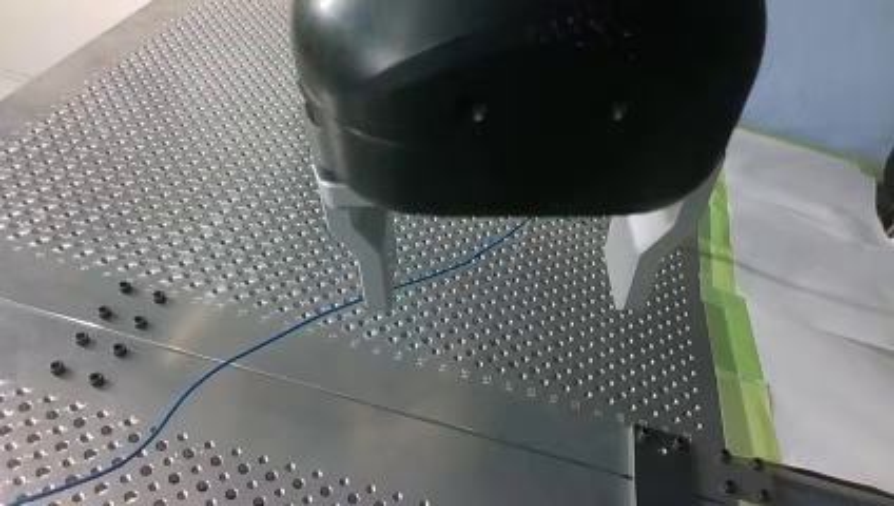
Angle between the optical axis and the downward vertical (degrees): 49°
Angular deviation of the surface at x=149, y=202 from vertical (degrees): 90°
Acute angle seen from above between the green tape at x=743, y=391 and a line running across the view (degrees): 79°
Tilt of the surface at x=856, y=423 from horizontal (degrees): 1°
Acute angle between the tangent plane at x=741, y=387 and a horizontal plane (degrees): 0°
